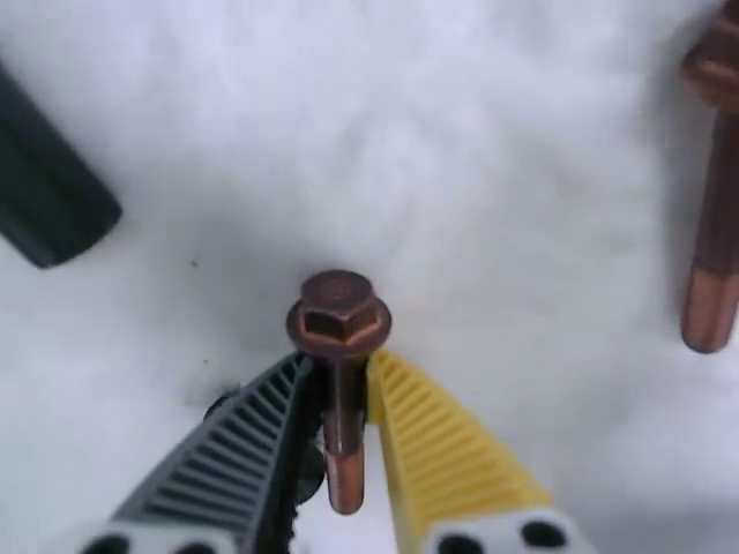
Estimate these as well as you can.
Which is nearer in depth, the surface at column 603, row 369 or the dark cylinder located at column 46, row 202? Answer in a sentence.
Of the surface at column 603, row 369 and the dark cylinder located at column 46, row 202, the shallower in depth is the dark cylinder located at column 46, row 202.
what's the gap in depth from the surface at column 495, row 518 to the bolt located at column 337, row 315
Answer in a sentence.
Relative to the camera, the bolt located at column 337, row 315 is deeper than the surface at column 495, row 518 by 25 mm.
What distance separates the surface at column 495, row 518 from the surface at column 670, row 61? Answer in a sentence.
The estimated distance from the surface at column 670, row 61 to the surface at column 495, row 518 is 80 mm.
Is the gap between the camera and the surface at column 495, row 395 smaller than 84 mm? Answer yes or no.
no
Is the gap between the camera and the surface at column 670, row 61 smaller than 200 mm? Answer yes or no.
yes
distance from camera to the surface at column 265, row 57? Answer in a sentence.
The z-distance from the camera to the surface at column 265, row 57 is 93 mm.
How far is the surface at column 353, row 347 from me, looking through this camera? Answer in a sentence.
The camera depth at the surface at column 353, row 347 is 104 mm.
